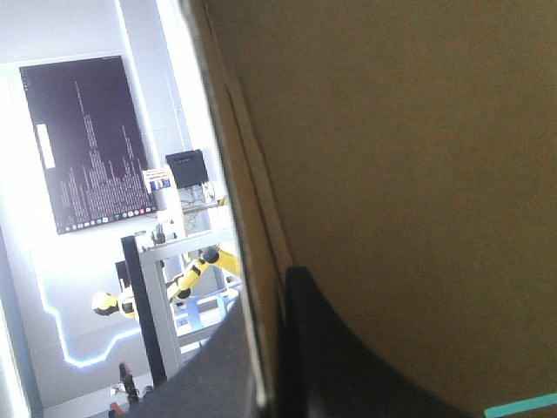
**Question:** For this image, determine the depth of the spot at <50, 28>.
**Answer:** 4.61 m

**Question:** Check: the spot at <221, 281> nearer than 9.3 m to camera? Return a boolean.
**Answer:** true

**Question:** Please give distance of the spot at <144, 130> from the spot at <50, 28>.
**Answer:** 1.42 m

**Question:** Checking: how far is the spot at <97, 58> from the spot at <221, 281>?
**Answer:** 2.75 m

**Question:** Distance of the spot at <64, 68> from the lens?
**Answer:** 4.62 m

